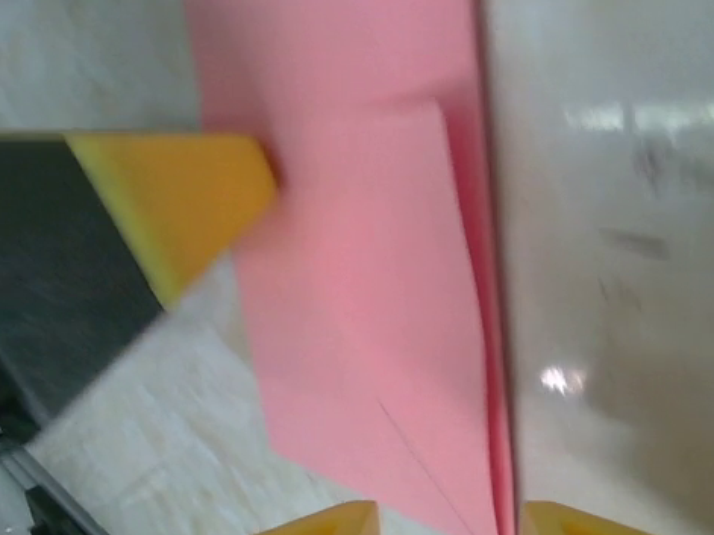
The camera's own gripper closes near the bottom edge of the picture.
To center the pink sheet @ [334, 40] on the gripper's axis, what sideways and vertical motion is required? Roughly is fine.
It's 0.02 meters to the left and 0.07 meters up in the gripper's frame.
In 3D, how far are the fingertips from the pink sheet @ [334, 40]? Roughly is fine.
My estimate: 0.09 meters.
